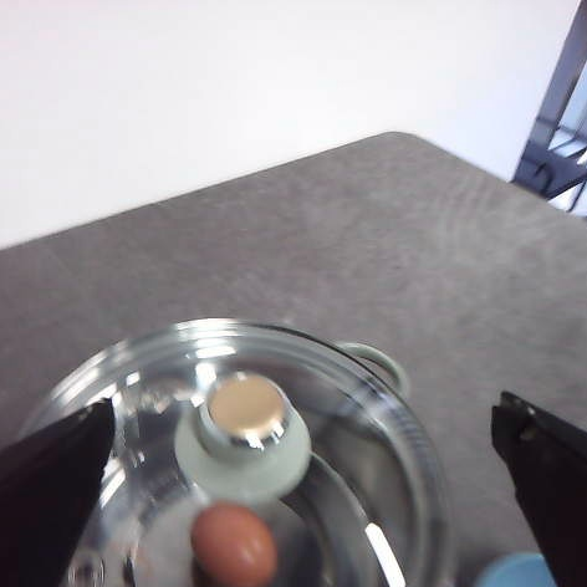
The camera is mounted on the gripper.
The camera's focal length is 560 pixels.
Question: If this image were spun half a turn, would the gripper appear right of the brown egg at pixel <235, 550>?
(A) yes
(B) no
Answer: (B) no

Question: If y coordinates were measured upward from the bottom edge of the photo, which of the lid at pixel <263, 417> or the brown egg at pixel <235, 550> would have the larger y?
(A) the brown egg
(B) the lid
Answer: (B) the lid

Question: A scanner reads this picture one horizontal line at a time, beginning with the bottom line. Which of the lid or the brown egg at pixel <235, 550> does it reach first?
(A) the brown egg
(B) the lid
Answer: (A) the brown egg

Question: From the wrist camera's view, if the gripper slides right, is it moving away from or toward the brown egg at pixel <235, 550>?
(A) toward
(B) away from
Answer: (B) away from

